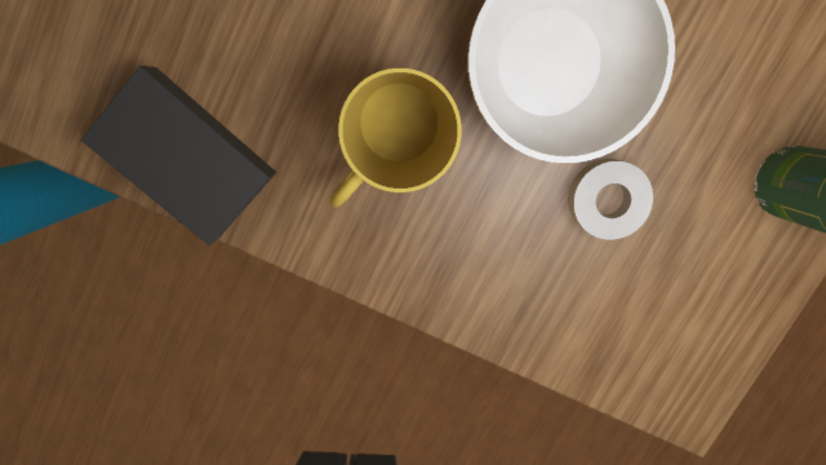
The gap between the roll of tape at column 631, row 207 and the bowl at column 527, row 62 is 0.031 meters.
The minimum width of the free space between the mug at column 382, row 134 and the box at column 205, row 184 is 0.056 meters.
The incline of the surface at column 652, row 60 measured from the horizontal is 78 degrees.
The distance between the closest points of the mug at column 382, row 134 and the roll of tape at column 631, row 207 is 0.126 meters.
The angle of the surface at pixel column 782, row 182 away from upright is 0 degrees.
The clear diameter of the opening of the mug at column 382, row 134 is 0.080 meters.
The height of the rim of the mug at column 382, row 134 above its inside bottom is 0.107 meters.
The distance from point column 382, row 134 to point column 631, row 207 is 0.230 meters.
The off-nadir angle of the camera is 14 degrees.
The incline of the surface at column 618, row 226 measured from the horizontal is 0 degrees.
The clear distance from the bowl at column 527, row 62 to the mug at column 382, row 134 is 0.019 meters.
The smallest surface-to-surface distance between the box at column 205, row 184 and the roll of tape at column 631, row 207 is 0.264 meters.
